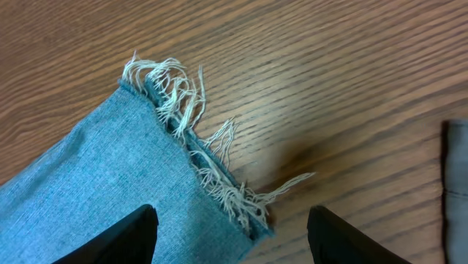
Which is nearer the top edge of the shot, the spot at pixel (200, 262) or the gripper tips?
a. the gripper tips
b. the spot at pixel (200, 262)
a
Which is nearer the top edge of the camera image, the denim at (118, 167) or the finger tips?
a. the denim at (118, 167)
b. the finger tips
a
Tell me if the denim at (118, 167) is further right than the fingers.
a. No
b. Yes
a
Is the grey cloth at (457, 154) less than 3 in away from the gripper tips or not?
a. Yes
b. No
b
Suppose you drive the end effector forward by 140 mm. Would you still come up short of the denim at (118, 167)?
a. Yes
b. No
b
